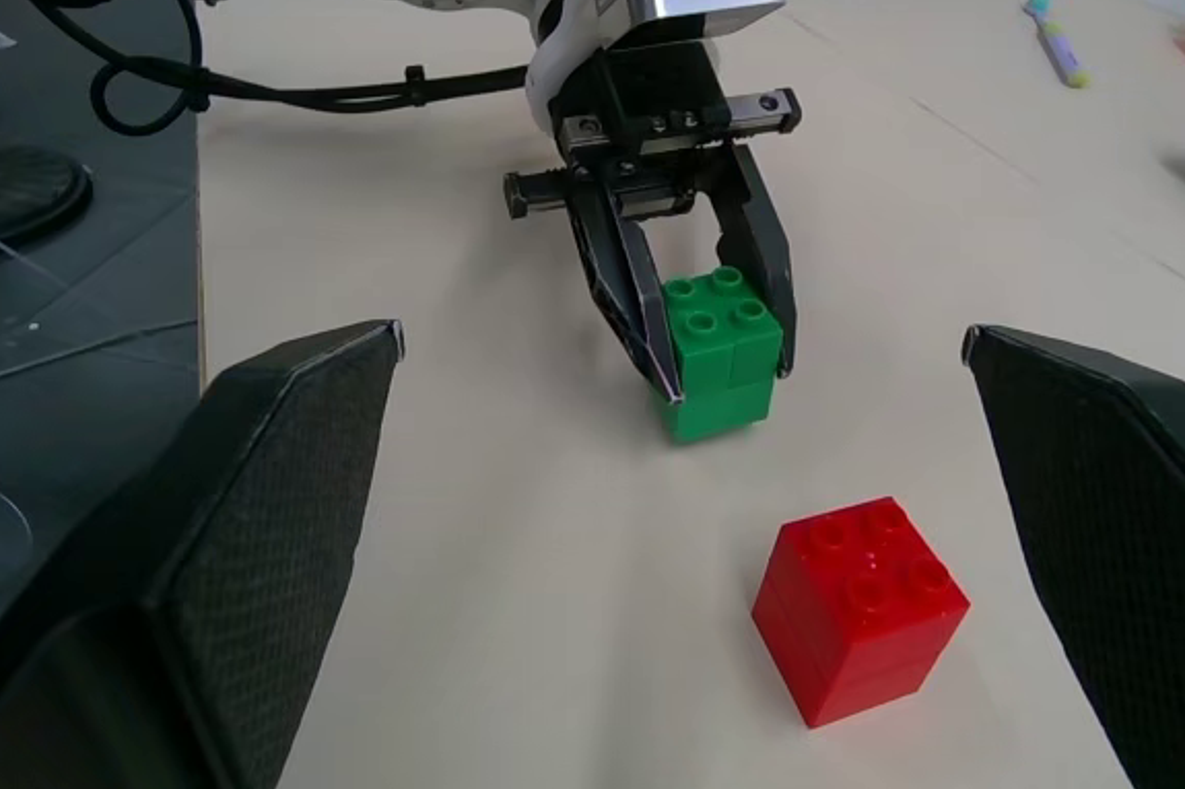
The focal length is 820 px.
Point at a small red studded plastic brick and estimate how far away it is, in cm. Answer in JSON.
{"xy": [858, 606], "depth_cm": 17.3}
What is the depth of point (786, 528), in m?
0.19
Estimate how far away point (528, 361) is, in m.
0.27
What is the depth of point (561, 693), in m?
0.19
